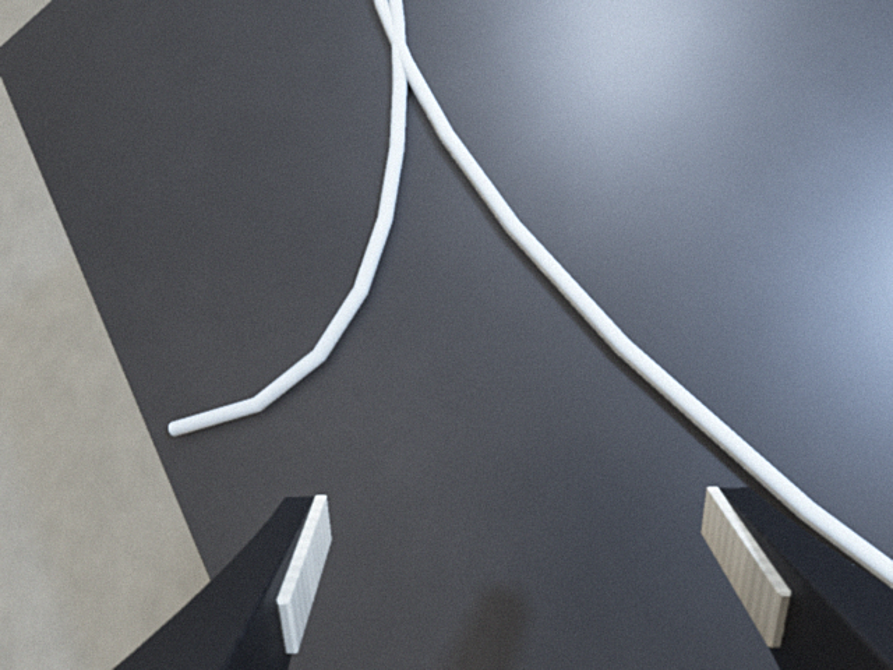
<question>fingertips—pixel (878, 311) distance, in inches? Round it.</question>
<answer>6</answer>
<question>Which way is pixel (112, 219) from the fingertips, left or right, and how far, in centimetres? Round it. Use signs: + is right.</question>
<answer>-19</answer>
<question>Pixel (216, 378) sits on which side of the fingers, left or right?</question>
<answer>left</answer>
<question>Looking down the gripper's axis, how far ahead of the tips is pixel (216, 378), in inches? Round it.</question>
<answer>5</answer>
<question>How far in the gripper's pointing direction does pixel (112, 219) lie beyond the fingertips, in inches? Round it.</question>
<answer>8</answer>
